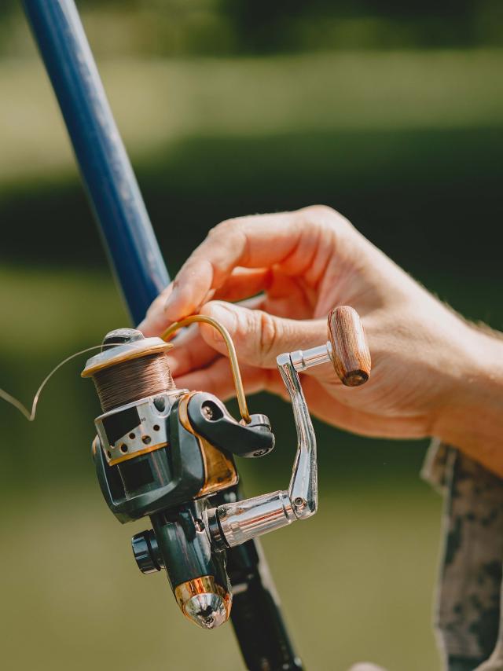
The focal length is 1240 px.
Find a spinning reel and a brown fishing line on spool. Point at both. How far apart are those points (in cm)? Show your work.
Spinning reel: at (200, 455), depth ≈ 45.9 cm
Brown fishing line on spool: at (133, 380), depth ≈ 46.6 cm
Gap in the image plane ≈ 3.7 cm
Depth gap = 46.6 - 45.9 = 0.7 cm
Straight-line distance = √(gap in the image plane² + depth gap²) = √(3.7² + 0.7²) = 3.8 cm
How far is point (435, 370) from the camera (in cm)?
64.7
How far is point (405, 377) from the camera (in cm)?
64.0
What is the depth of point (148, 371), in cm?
47.0
